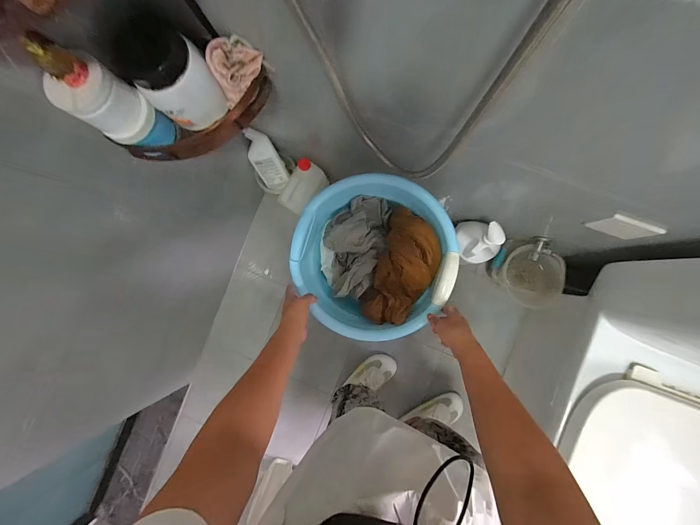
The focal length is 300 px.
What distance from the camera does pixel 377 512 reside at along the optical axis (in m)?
0.481

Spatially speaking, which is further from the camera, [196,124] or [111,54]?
[196,124]

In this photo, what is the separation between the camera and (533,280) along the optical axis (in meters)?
0.891

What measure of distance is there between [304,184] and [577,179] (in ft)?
2.431

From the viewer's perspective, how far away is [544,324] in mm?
896

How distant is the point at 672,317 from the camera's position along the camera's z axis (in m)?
0.679

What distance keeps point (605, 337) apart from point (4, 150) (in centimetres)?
125.4

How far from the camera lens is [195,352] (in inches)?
42.70

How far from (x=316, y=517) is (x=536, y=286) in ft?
2.644

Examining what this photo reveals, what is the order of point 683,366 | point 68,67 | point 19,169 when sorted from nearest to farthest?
point 68,67, point 19,169, point 683,366

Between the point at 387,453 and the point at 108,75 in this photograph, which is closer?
the point at 108,75

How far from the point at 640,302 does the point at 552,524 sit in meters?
0.697

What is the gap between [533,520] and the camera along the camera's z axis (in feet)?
0.910

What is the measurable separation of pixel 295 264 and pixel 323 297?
10.2 centimetres

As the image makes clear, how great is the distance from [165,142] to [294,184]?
41.0 cm

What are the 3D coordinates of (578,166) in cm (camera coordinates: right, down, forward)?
(57.7, -24.3, 76.0)

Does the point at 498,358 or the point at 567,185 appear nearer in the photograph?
the point at 567,185

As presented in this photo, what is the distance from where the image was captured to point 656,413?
75.3 cm

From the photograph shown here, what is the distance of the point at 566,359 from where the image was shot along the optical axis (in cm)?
69.2

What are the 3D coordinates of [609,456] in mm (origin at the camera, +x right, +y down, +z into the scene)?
(708, 531, 823)

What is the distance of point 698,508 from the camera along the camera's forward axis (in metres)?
0.681

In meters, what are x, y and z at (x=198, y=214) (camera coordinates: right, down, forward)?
(-0.416, -0.133, 0.827)

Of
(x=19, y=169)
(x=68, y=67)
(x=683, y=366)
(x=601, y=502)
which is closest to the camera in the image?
(x=68, y=67)
